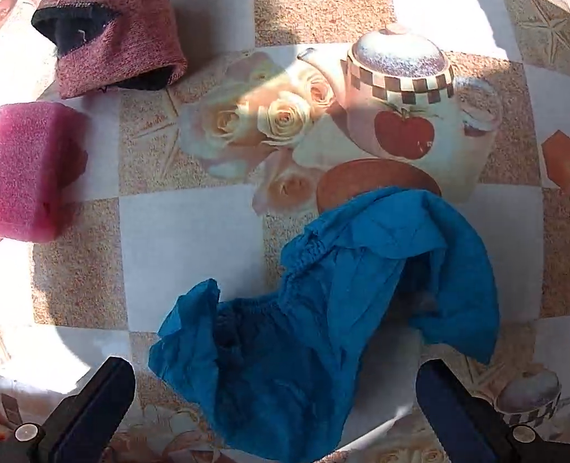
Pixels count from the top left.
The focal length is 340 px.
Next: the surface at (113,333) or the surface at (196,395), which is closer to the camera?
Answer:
The surface at (196,395)
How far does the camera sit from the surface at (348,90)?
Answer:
Approximately 14.2cm
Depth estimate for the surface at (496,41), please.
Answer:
Approximately 13.4cm
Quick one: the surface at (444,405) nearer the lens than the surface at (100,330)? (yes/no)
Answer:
Yes
